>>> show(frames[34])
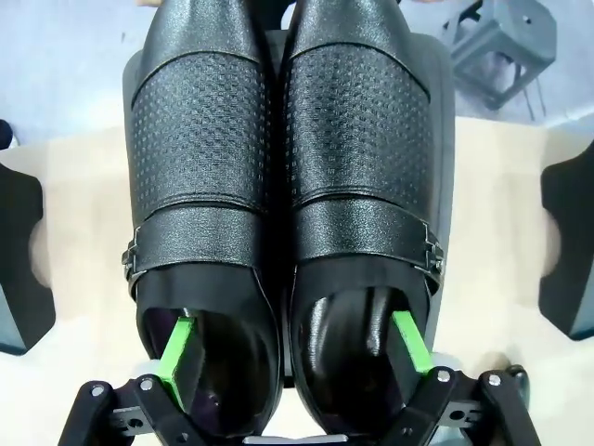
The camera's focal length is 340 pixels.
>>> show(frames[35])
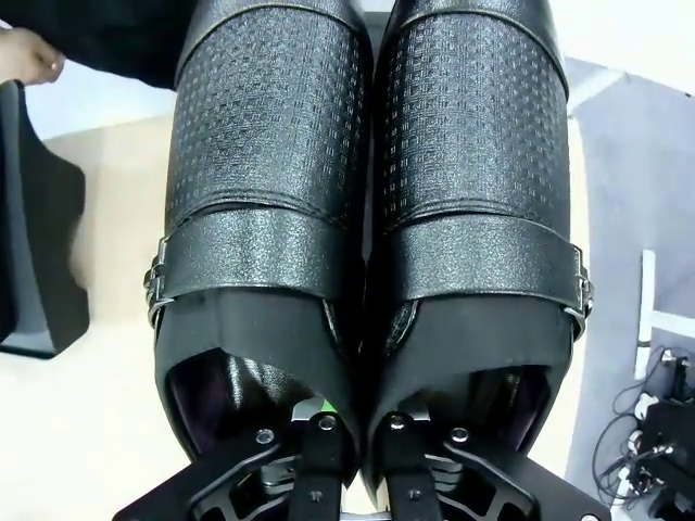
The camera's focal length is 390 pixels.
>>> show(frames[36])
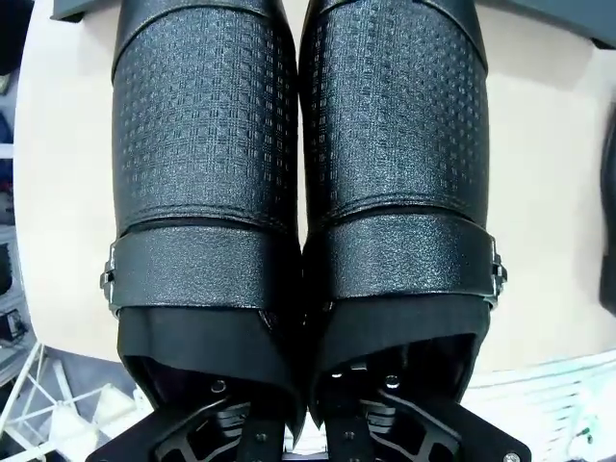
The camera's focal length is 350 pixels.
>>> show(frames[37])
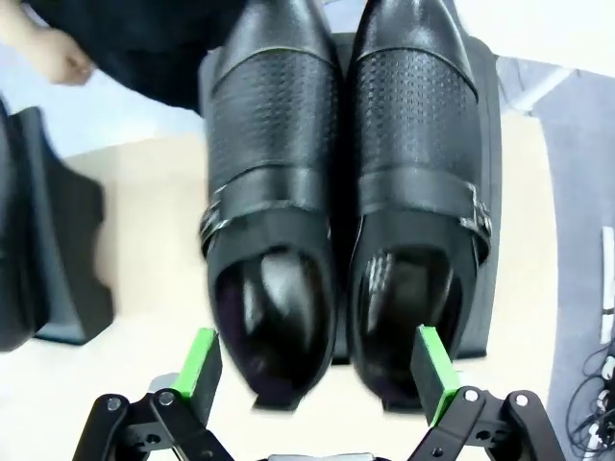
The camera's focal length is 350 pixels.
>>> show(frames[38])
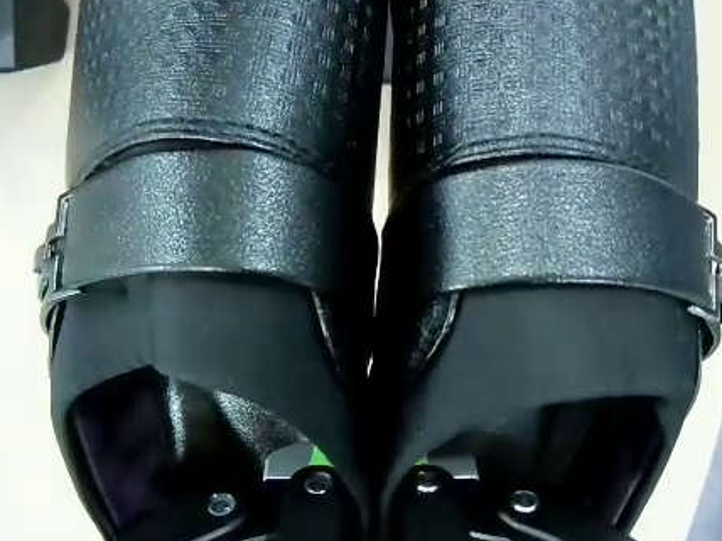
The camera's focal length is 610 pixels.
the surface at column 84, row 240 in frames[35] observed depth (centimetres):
33.0
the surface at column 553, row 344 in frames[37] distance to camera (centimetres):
28.9
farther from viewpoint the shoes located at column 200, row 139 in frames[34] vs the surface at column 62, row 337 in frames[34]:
surface at column 62, row 337 in frames[34]
